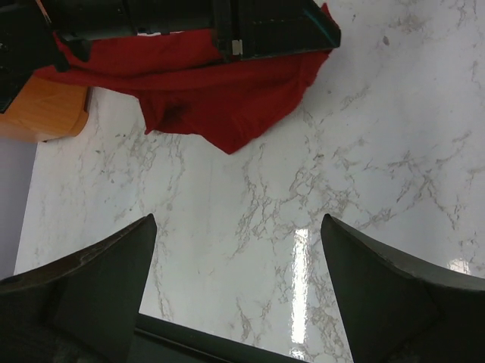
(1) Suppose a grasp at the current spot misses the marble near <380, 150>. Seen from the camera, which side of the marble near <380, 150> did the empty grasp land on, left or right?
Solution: Left.
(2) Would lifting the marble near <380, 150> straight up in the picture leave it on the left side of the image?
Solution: No.
